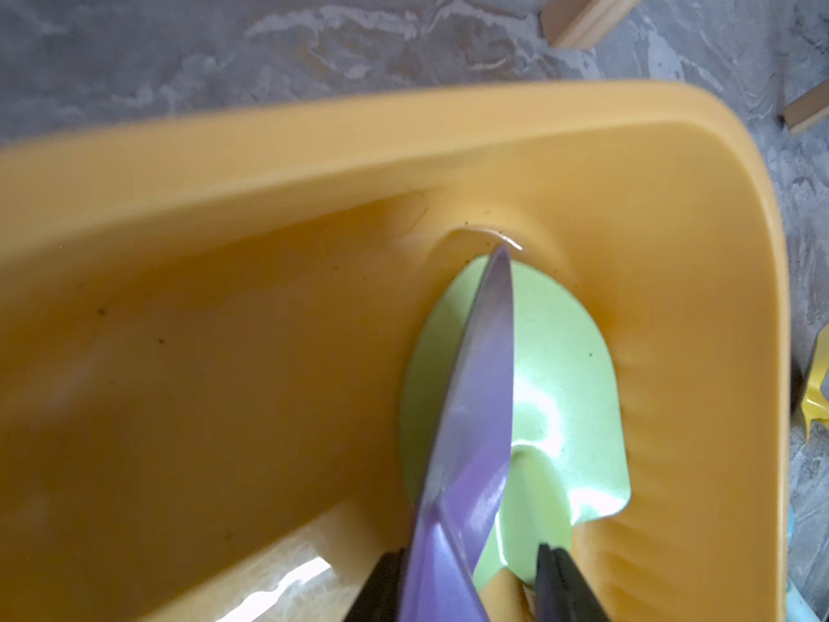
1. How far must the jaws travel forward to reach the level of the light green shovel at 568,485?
around 0.039 m
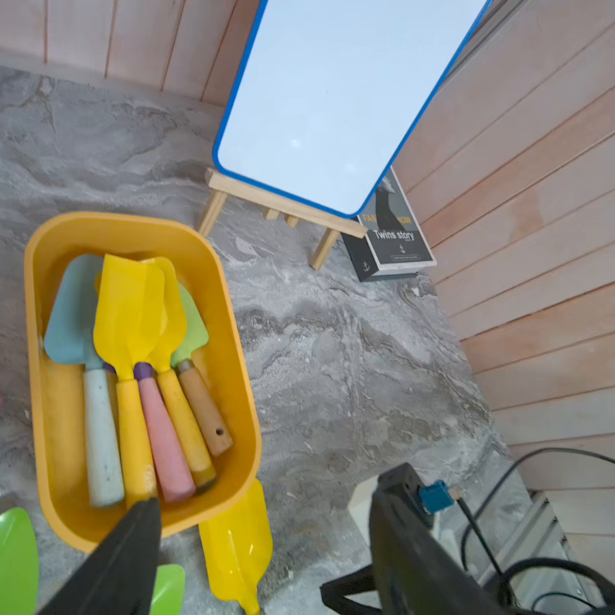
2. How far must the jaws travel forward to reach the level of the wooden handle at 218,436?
around 0.168 m
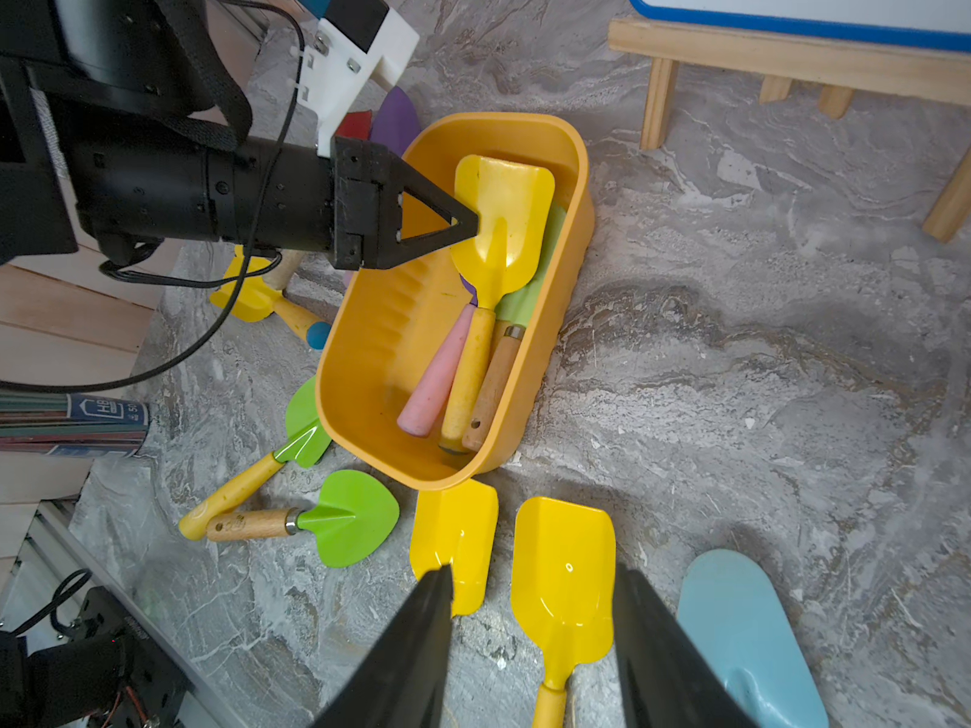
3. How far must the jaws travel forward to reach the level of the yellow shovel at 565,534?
around 0.124 m
